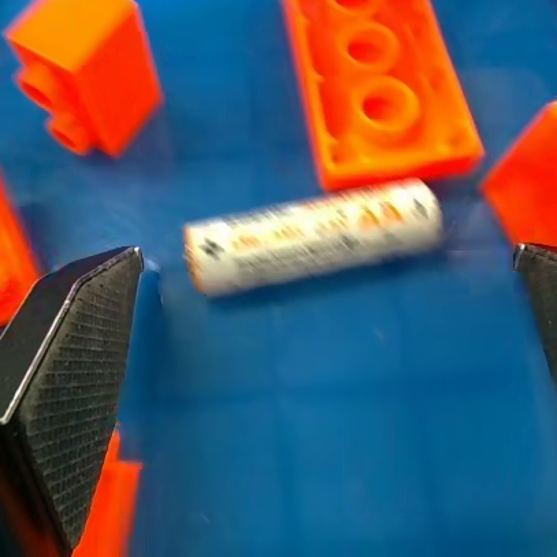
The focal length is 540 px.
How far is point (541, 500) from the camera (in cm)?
9.7
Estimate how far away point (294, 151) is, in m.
0.124
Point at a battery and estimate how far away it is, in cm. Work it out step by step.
Pixel: (370, 225)
Edge pixels: (188, 262), (440, 212)
Size in pixels = sqrt((440 - 188)^2 + (262 - 212)^2) = 257 px
Actual size ≈ 5.1 cm
Depth = focal length * actual size / size in pixels = 540 * 5.1 / 257 = 10.7 cm
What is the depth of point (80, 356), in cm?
7.4
